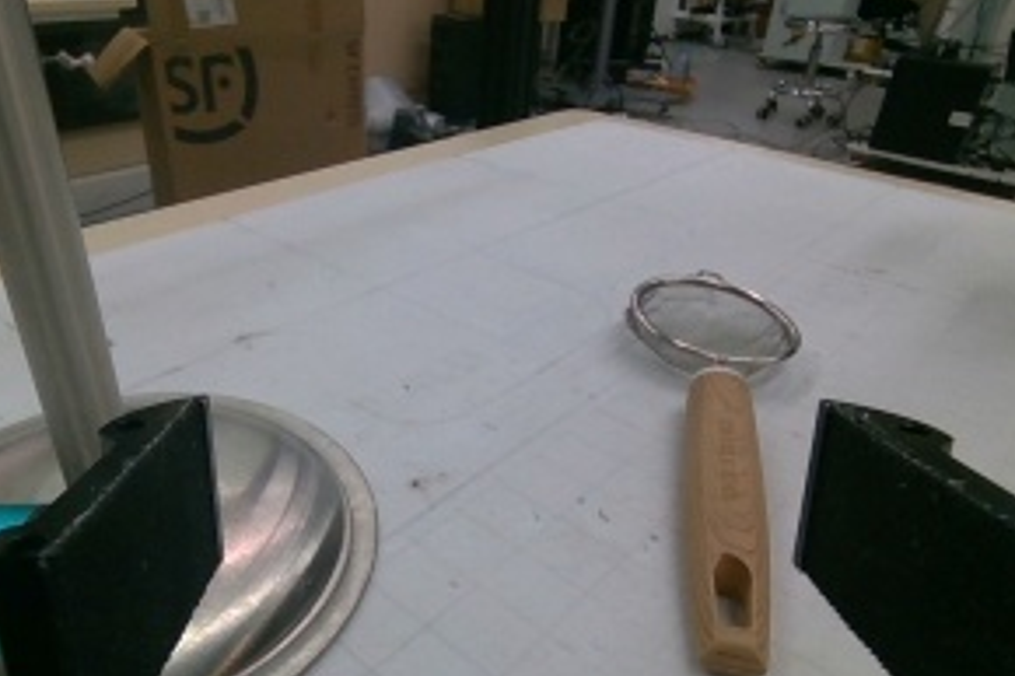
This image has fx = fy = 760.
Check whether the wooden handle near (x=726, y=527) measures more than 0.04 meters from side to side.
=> no
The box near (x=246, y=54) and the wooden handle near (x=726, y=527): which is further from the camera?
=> I think the box.
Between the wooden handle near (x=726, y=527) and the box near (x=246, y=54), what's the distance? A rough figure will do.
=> About 69 inches.
